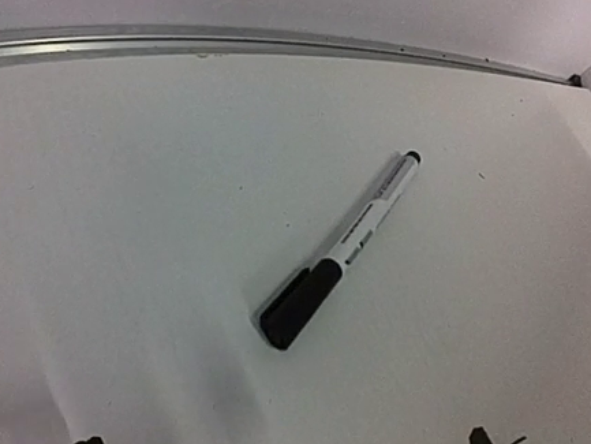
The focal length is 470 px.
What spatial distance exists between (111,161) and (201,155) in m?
0.039

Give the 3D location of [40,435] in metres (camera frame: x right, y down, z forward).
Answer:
(-0.075, 0.062, 0.113)

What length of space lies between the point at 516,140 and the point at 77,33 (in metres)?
0.330

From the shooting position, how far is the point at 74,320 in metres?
0.136

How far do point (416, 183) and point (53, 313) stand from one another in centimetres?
19.4

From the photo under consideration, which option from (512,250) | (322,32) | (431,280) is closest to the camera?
(431,280)

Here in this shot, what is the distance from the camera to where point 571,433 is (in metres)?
0.213

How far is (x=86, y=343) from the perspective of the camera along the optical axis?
0.439 ft

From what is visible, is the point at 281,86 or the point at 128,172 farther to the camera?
the point at 281,86

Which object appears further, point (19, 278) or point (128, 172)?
point (128, 172)

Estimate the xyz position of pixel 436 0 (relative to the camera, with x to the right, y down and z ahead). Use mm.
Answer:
(113, -177, 333)

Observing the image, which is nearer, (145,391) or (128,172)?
(145,391)

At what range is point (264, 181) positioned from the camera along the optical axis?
202 millimetres

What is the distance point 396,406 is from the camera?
0.570 feet

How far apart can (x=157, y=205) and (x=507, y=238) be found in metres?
0.210

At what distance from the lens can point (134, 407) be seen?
0.131 metres

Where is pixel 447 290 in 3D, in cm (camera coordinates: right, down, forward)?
(7.5, 3.4, 22.0)

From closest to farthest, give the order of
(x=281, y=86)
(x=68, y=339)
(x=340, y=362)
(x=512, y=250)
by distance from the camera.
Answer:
(x=68, y=339)
(x=340, y=362)
(x=281, y=86)
(x=512, y=250)

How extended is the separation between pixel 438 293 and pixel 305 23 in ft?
0.649

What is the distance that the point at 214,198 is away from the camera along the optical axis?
185 millimetres

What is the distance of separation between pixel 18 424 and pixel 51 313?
0.037 metres

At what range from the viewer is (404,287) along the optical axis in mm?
208

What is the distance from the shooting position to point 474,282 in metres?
0.234
